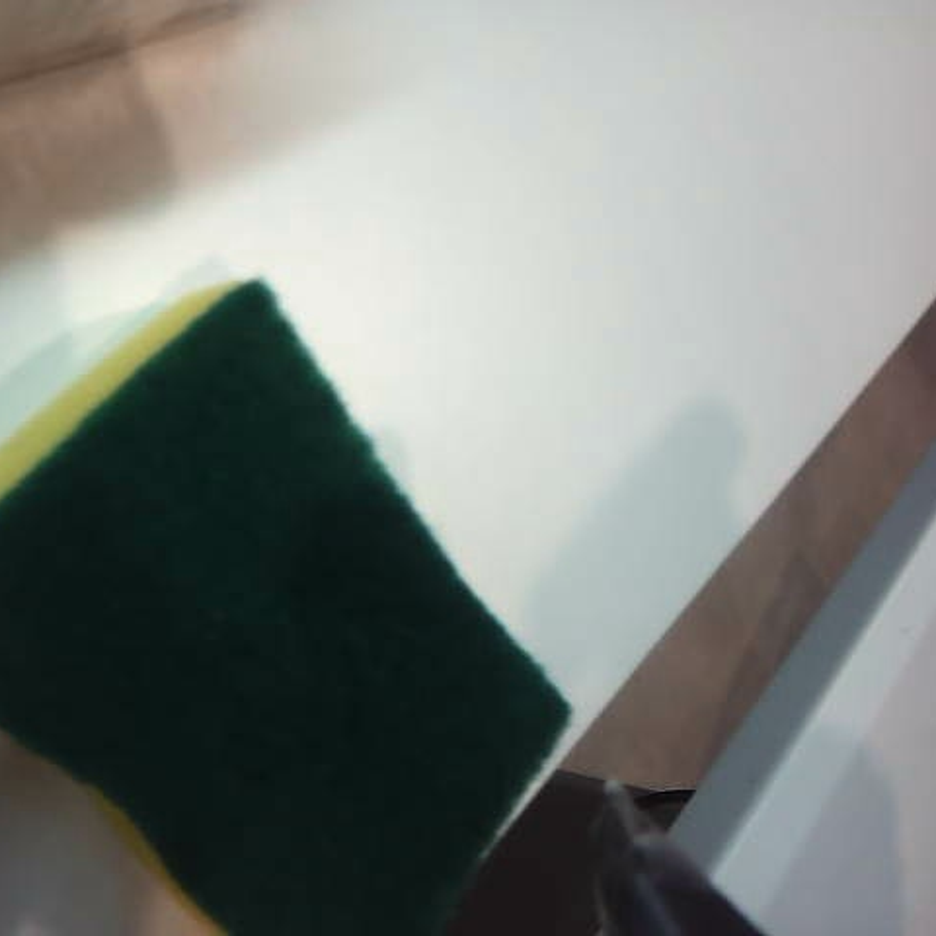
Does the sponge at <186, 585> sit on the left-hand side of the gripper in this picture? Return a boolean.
True

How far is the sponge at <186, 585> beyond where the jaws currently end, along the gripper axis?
Close to 0.034 m.

